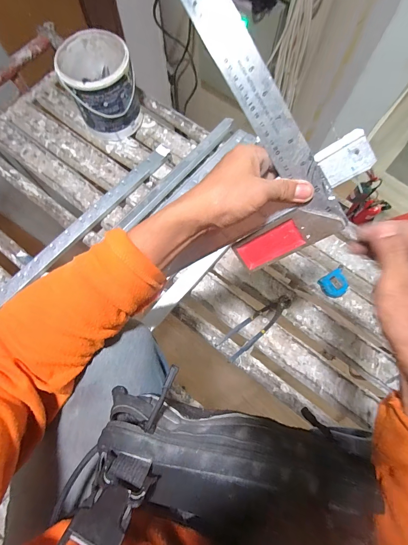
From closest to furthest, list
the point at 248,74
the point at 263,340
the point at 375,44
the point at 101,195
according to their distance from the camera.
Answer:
the point at 248,74 < the point at 263,340 < the point at 101,195 < the point at 375,44

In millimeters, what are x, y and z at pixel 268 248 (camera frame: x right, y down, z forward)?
(76, -29, 340)

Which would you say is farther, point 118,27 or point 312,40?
point 118,27

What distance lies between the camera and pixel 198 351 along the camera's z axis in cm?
239.1

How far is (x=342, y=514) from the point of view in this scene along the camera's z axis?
205mm

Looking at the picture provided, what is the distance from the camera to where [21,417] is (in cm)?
24.2

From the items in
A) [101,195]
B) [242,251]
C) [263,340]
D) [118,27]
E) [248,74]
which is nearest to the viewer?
[248,74]

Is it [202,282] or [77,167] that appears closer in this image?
[202,282]

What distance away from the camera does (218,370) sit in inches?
91.98

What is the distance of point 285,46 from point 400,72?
0.525 meters

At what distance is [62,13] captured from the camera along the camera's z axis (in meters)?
1.413

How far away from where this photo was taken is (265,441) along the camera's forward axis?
24.2 centimetres

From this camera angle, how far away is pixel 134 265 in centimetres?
26.7

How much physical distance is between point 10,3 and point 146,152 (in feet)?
3.547

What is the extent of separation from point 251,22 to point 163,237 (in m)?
1.694

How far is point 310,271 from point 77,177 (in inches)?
27.93

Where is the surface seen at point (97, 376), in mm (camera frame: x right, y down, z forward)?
(-110, 108, 298)

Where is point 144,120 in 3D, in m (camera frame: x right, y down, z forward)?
(-0.185, -0.474, 0.897)

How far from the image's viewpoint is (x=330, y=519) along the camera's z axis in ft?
0.664

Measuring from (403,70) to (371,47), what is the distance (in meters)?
0.159

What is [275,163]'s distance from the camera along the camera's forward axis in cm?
30.3

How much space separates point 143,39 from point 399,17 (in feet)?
4.721

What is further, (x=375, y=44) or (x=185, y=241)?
(x=375, y=44)
